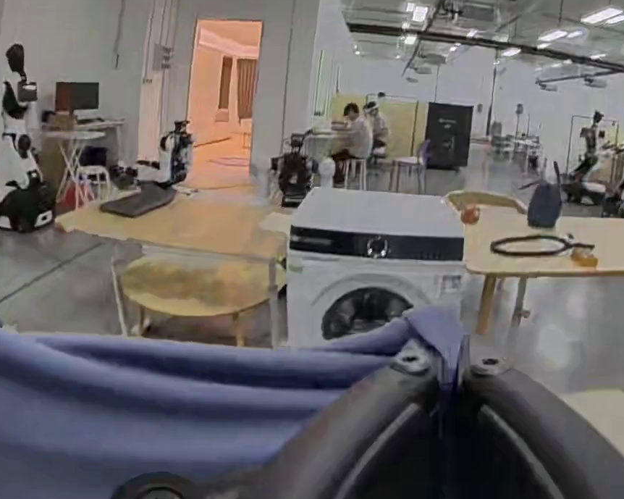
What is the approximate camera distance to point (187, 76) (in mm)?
6095

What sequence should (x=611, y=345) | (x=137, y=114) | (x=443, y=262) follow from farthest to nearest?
(x=137, y=114) → (x=611, y=345) → (x=443, y=262)

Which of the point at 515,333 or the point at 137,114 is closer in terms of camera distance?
the point at 515,333

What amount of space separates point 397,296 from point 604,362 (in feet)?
4.78

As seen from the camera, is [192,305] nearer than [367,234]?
No

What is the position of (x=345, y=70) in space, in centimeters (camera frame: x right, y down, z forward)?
(53.0, -339.2, 740.2)

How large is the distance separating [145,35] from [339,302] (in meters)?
5.61

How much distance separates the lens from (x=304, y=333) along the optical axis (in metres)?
1.49

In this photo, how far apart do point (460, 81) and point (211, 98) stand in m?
4.63

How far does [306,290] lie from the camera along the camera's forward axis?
1.42m

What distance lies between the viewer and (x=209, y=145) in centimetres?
661.2

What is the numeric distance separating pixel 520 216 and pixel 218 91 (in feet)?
18.30

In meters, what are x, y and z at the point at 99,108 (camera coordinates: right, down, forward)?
(-3.321, -1.849, 5.602)

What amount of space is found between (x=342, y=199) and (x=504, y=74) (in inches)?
271.61

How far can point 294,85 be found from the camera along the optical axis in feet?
19.43

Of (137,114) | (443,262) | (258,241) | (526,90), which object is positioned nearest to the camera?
(443,262)

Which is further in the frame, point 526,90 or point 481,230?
point 526,90

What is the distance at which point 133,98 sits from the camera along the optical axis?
557.0 centimetres

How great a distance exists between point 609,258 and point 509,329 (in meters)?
1.13

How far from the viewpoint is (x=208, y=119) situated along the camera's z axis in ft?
21.23

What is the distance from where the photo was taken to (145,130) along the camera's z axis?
5.85m

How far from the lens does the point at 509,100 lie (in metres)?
6.84

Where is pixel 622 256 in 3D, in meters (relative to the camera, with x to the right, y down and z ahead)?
(1.209, 0.081, 1.319)
